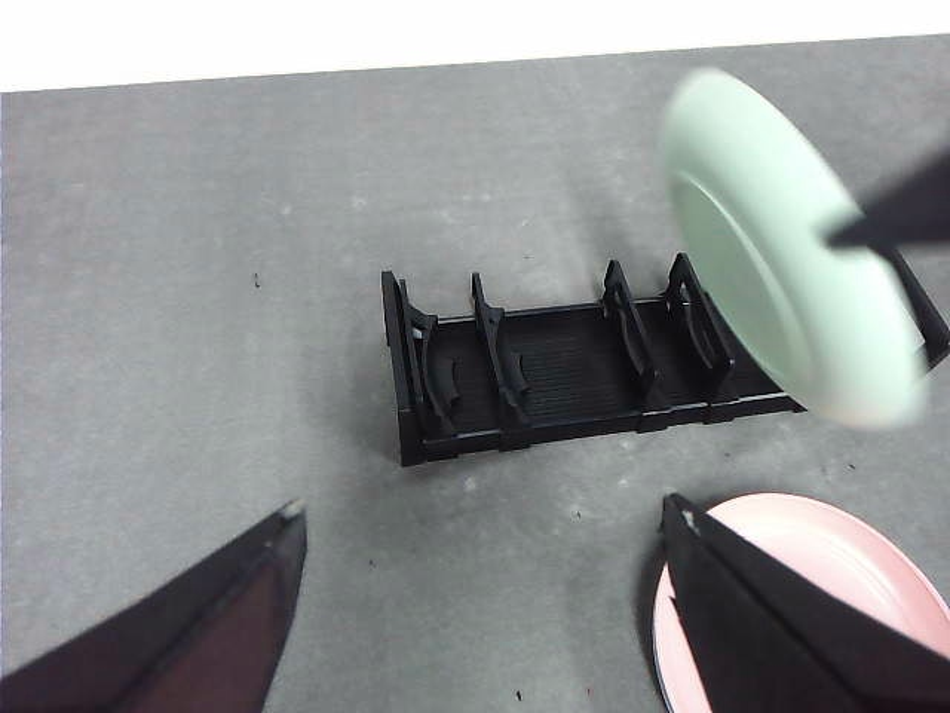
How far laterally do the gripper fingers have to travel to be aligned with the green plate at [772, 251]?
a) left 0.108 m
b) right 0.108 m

b) right 0.108 m

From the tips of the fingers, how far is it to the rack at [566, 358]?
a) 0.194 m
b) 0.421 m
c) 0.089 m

b) 0.421 m

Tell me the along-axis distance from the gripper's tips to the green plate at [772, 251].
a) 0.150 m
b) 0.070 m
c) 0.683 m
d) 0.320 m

a) 0.150 m

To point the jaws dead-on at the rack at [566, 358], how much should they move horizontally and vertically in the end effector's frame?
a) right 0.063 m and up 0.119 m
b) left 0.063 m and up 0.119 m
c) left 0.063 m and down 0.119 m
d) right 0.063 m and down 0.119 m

d) right 0.063 m and down 0.119 m

